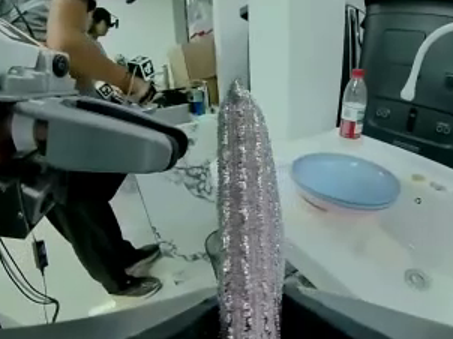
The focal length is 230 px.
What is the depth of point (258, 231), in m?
0.09
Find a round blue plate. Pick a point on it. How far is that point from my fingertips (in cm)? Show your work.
Where the fingertips would meet: pixel (246, 279), depth: about 10.7 cm
Round blue plate: pixel (347, 182), depth: about 52.8 cm
Ahead = object depth - fingertip depth = 52.8 - 10.7 = 42.1 cm
Right of the fingertips: about 21.8 cm
Down from the fingertips: about -3.1 cm
Total distance = sqrt(ahead^2 + right^2 + down^2) = sqrt(42.1^2 + 21.8^2 + (-3.1)^2) = 47.5 cm
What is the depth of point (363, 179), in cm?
53.5
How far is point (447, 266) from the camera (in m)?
0.29
